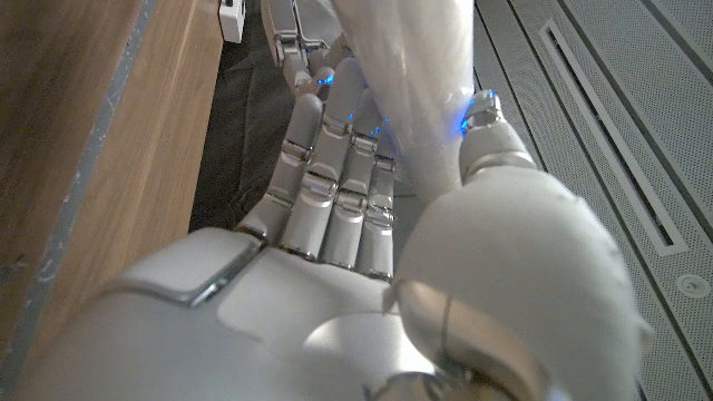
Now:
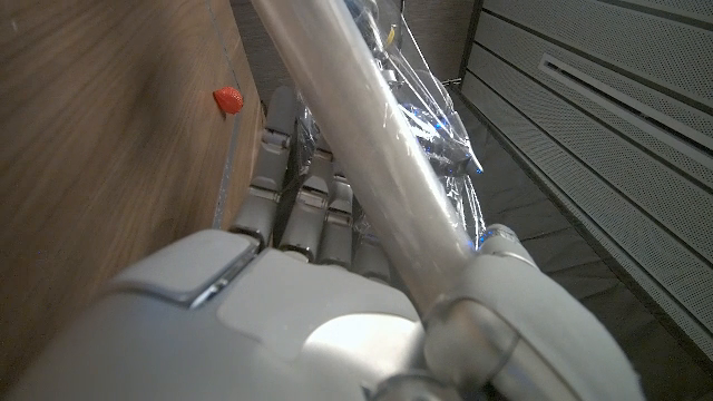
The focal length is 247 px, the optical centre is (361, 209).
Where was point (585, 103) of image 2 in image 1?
[561, 87]
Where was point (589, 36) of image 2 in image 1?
[596, 15]
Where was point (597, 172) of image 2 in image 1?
[541, 157]
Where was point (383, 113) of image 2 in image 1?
moved
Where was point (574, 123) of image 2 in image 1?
[544, 104]
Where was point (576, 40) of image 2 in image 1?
[583, 15]
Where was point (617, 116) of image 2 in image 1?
[579, 110]
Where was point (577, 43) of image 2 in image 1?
[582, 20]
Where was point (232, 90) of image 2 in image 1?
out of view
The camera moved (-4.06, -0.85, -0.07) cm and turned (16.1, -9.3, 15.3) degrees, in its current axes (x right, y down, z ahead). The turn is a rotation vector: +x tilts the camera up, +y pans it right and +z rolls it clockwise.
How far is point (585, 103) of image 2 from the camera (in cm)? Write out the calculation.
In image 1: (561, 87)
Lens distortion: small, but non-square pixels can throw off triangulation
Estimated depth ≈ 112.5 cm
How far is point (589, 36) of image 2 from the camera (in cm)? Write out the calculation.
In image 1: (596, 15)
Lens distortion: small, but non-square pixels can throw off triangulation
Estimated depth ≈ 106.5 cm
